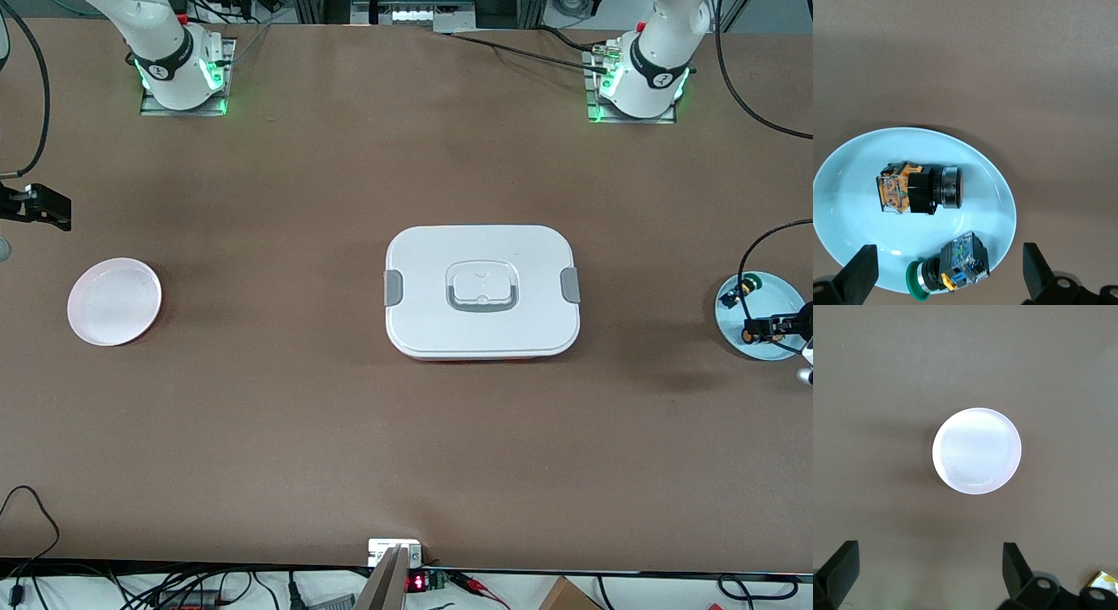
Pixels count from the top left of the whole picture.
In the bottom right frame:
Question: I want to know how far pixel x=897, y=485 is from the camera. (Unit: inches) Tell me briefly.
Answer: 20.9 inches from the camera.

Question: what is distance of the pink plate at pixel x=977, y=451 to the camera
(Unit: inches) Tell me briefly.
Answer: 20.7 inches or so.

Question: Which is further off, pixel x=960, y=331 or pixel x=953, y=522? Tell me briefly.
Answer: Pixel x=953, y=522 is the more distant one.

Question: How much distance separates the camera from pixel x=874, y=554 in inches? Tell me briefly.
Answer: Estimated at 22.6 inches.

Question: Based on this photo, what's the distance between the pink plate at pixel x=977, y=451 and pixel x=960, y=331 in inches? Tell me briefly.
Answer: Best guess: 9.3 inches.

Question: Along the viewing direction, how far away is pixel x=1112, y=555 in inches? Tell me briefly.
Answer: It's about 25.3 inches away.

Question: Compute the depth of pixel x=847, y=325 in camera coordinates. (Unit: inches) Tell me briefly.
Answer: I'd say 17.2 inches.

